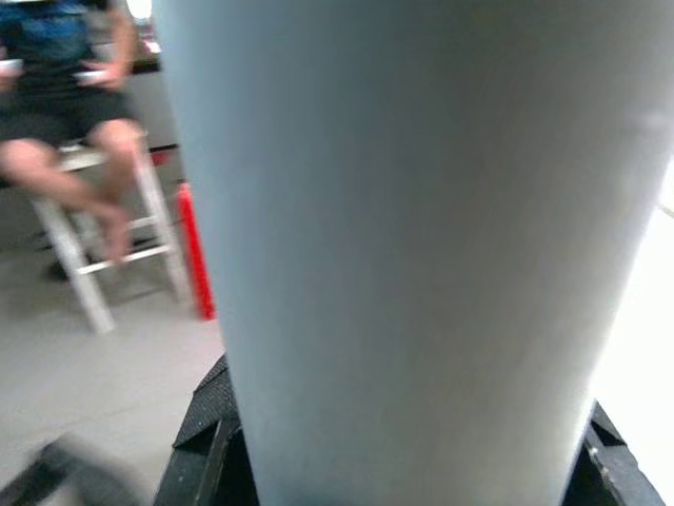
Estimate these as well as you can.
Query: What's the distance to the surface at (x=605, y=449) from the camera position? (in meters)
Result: Its depth is about 0.064 m.
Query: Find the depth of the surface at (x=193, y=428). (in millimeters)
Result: Around 65 mm.
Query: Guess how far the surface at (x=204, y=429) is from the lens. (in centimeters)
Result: 6.4 cm, roughly.
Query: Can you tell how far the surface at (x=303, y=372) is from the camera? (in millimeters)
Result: I'd estimate 54 mm.
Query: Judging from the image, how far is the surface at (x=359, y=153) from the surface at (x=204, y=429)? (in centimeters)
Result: approx 4.9 cm
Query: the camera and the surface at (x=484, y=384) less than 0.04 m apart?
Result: No.
